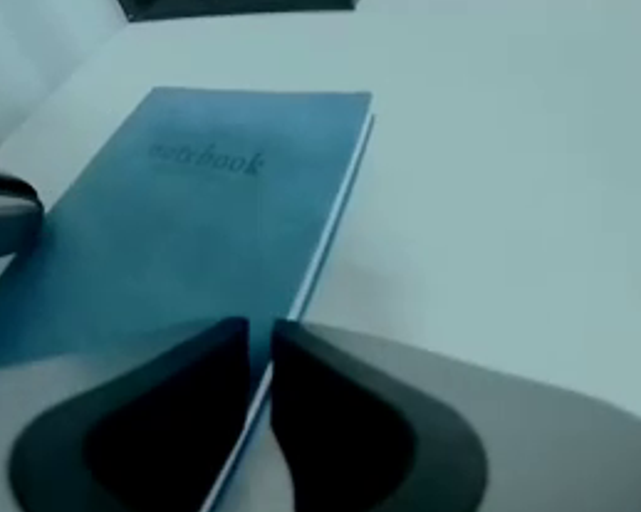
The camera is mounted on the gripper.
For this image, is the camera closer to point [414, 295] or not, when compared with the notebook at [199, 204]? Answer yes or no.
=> yes
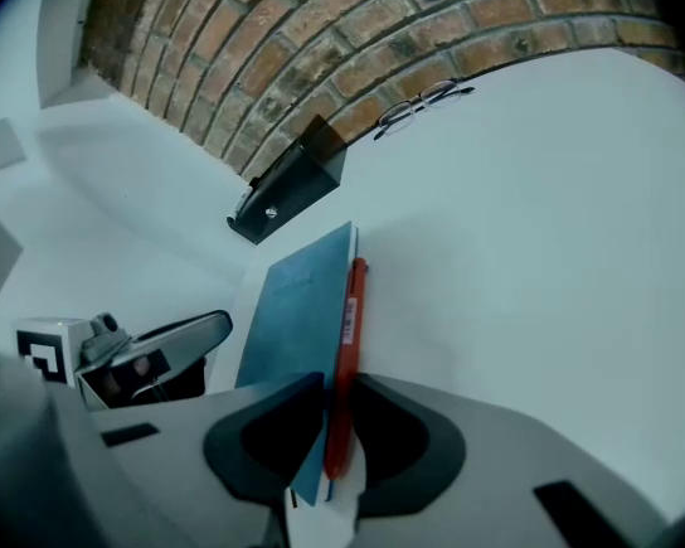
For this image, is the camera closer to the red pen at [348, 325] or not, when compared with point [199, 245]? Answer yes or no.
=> yes
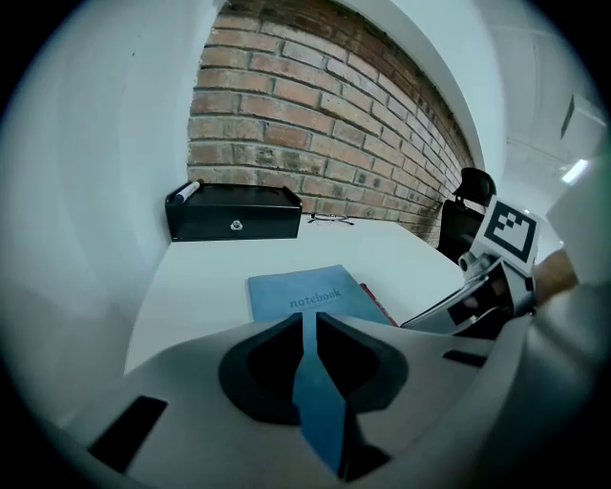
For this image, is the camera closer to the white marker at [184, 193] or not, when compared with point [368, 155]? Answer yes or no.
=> yes
